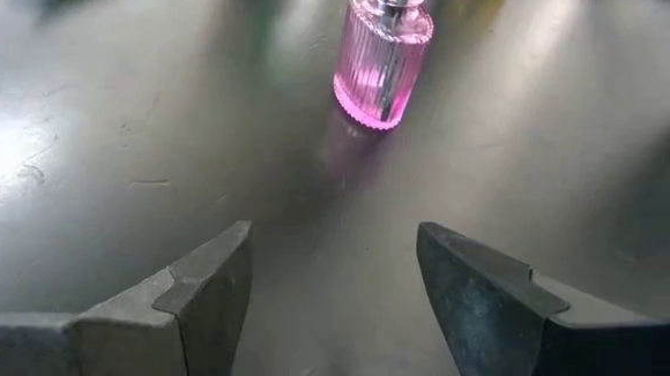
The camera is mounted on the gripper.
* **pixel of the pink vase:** (382,55)
